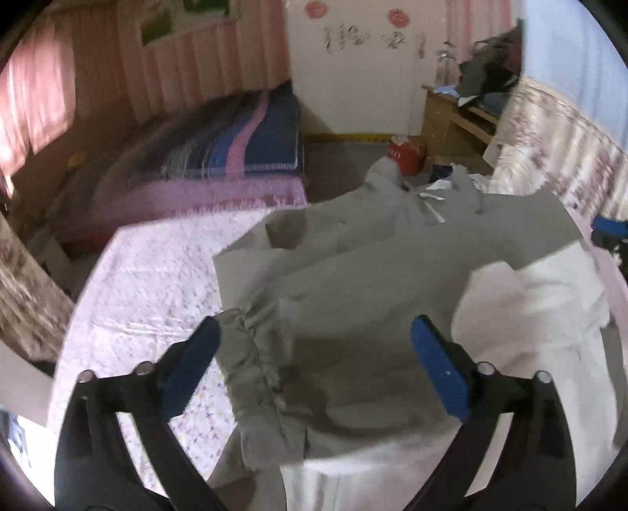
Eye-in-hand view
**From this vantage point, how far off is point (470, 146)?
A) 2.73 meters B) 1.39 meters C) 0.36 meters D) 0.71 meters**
B

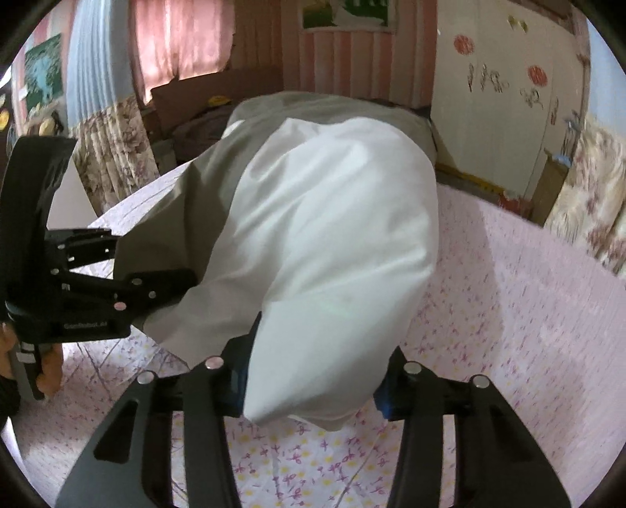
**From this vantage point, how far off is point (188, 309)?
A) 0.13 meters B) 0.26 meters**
A

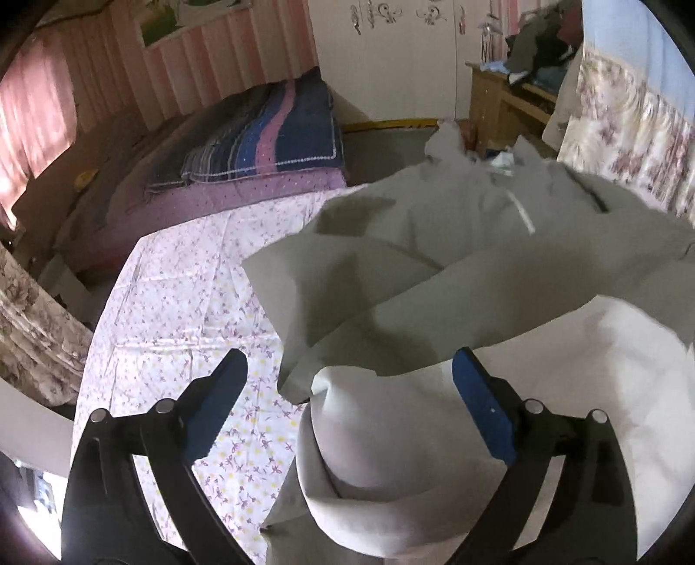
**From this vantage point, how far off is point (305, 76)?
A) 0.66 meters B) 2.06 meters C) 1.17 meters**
B

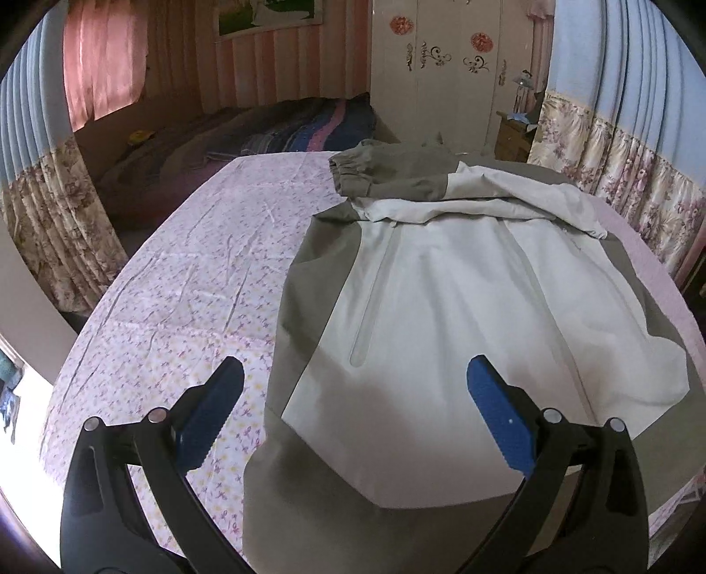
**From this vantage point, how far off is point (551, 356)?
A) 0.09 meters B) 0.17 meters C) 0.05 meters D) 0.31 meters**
B

